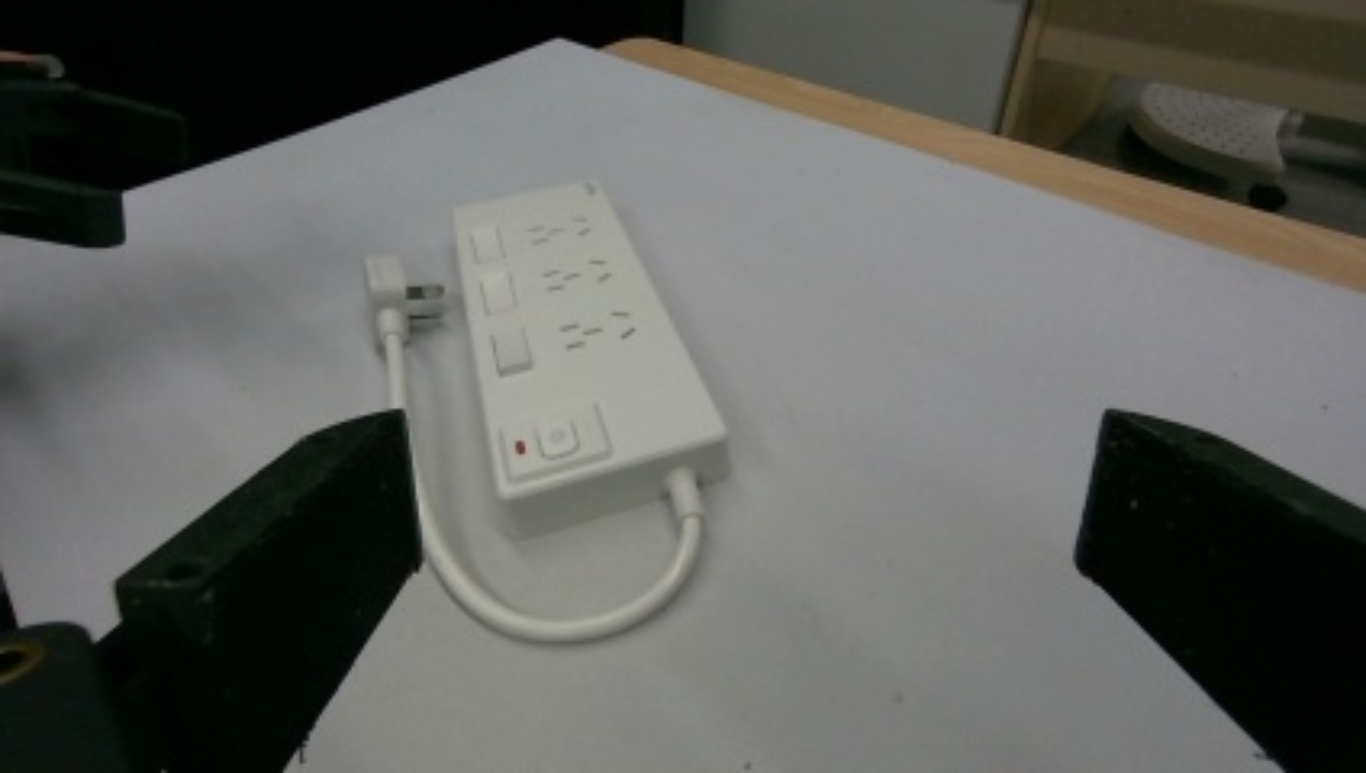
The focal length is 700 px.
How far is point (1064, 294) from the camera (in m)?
0.339
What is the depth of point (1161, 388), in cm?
29.1
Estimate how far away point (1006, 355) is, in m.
0.311
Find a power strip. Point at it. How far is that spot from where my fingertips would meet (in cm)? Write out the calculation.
Where the fingertips would meet: at (737, 426), depth ≈ 11.2 cm
Power strip: at (600, 410), depth ≈ 26.6 cm
Forward = object depth - fingertip depth = 26.6 - 11.2 = 15.4 cm
Right of the fingertips ≈ -4.0 cm
Down from the fingertips ≈ 0.3 cm
Straight-line distance = sqrt(forward^2 + right^2 + down^2) = sqrt(15.4^2 + (-4.0)^2 + 0.3^2) = 15.9 cm
